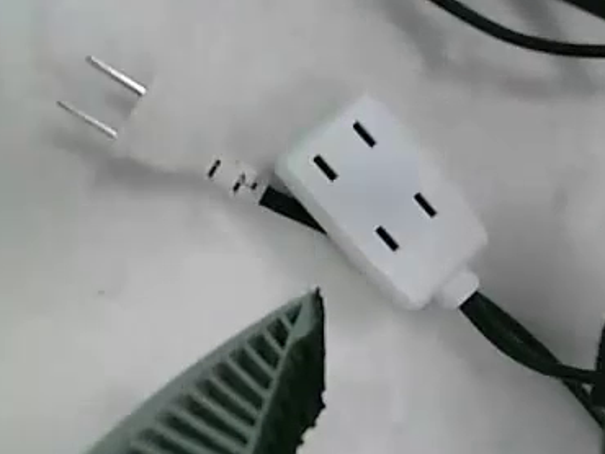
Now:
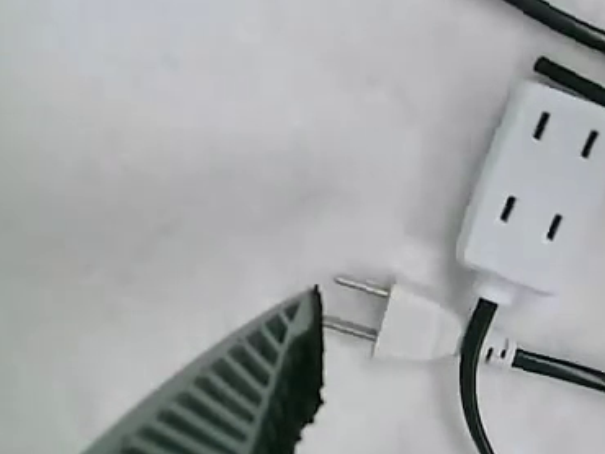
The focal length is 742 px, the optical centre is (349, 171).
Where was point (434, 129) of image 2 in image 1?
out of view
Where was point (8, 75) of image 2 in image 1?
out of view
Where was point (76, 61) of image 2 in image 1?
out of view
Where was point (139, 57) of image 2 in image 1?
out of view
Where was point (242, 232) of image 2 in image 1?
out of view
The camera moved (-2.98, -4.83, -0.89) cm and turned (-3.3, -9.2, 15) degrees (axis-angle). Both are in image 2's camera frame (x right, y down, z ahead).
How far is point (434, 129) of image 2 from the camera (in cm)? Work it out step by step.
Same point in image 1: out of view, so can't triangulate
Estimated depth: about 17.9 cm
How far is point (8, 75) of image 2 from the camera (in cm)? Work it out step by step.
Same point in image 1: out of view, so can't triangulate
Estimated depth: about 18.4 cm
